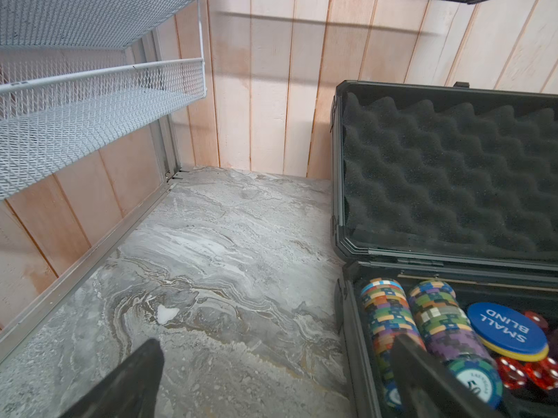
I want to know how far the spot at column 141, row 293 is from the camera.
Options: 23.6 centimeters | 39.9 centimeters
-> 23.6 centimeters
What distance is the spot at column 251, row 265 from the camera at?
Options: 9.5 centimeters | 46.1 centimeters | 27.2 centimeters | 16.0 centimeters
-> 27.2 centimeters
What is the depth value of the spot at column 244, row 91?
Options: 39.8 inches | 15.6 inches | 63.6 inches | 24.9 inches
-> 15.6 inches
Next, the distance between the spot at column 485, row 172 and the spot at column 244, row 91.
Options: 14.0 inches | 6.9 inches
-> 14.0 inches
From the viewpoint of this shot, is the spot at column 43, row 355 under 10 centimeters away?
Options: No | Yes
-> No
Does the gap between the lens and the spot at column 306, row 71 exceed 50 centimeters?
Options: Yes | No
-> No
